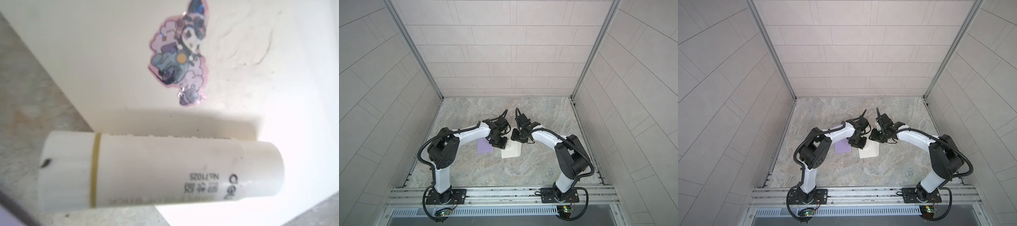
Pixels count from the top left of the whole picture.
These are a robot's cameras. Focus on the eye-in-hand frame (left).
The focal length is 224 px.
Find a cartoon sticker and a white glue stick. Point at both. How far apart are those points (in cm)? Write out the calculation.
Cartoon sticker: at (183, 48), depth ≈ 8.8 cm
White glue stick: at (156, 174), depth ≈ 7.7 cm
Gap in the image plane ≈ 4.4 cm
Depth gap = 8.8 - 7.7 = 1.1 cm
Total distance = √(gap in the image plane² + depth gap²) = √(4.4² + 1.1²) = 4.5 cm
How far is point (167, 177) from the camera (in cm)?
7.9
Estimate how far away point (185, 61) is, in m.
0.09
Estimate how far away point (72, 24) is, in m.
0.08
